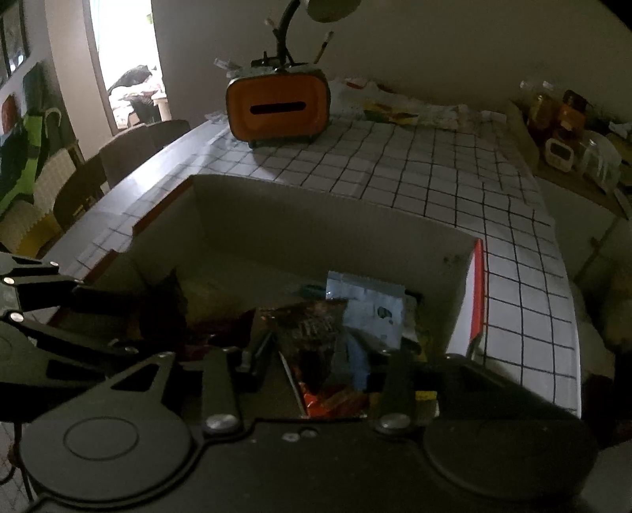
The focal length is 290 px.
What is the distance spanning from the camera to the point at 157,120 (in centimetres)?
282.4

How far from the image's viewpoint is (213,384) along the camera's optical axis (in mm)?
72

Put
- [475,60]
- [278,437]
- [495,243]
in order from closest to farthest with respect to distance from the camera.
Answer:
[278,437] < [495,243] < [475,60]

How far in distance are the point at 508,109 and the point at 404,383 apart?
846 millimetres

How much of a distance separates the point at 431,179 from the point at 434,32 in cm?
53.7

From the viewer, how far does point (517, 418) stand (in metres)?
0.049

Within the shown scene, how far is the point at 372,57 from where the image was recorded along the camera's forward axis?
689 mm

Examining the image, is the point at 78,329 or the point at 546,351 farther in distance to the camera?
the point at 546,351

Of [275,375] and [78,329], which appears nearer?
[78,329]

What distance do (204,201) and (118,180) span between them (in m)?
0.535

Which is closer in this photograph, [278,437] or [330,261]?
[278,437]

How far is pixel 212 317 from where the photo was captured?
23.8 centimetres

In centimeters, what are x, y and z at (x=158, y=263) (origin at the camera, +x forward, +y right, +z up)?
(25.8, -14.8, 0.6)

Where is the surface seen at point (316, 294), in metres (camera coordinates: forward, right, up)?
(0.289, 0.006, -0.025)

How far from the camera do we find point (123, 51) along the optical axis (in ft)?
6.525

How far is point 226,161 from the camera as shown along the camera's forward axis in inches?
19.77

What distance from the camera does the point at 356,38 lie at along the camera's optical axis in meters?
0.659

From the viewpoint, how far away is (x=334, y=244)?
0.263 metres

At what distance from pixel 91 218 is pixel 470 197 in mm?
655

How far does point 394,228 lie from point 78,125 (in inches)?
85.53

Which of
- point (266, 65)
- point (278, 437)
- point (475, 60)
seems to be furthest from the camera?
point (475, 60)

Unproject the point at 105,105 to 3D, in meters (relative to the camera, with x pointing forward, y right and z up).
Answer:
(1.498, -1.489, 1.186)

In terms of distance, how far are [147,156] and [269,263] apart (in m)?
0.595
